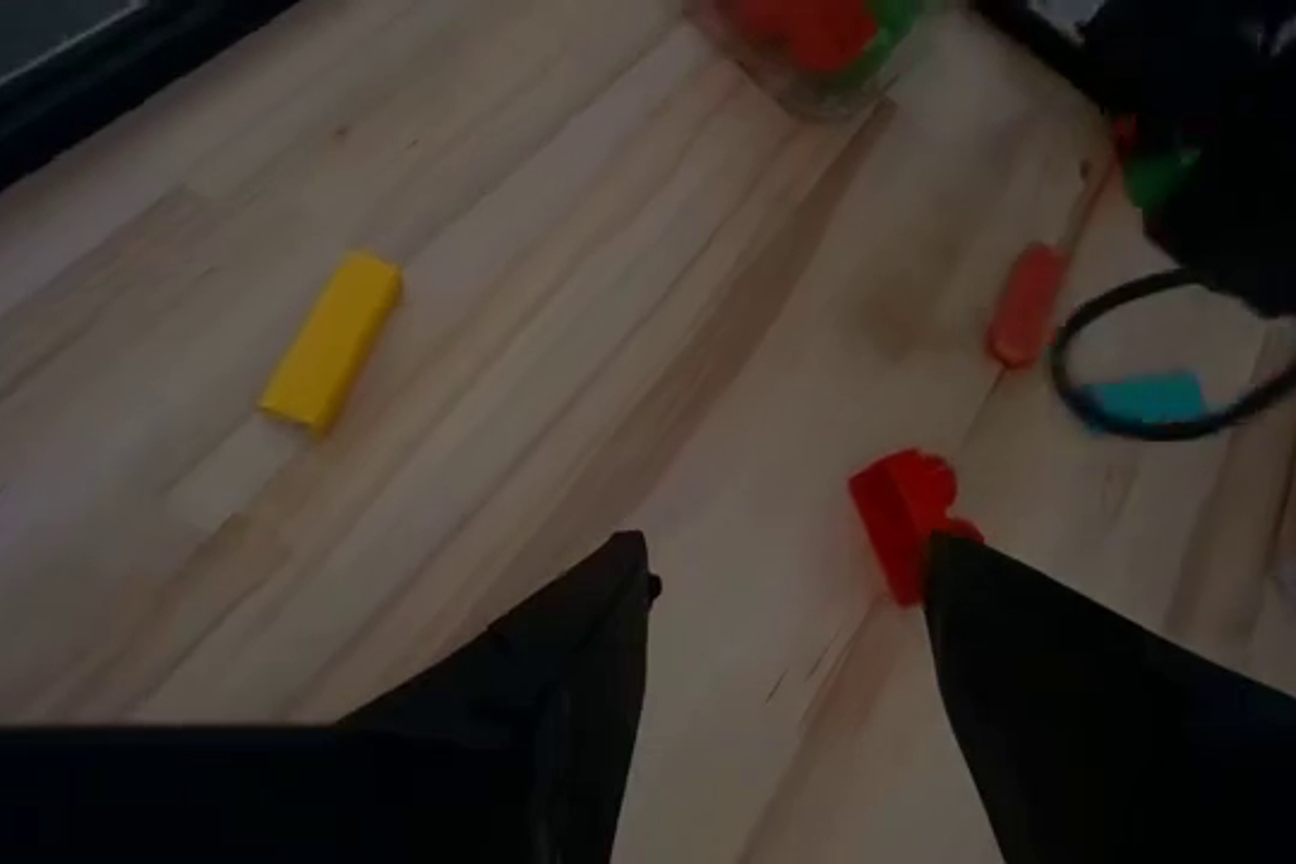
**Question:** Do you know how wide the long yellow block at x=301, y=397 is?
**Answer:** 2.6 centimetres

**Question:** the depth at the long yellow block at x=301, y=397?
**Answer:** 29.5 centimetres

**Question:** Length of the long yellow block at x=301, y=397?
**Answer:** 7.6 centimetres

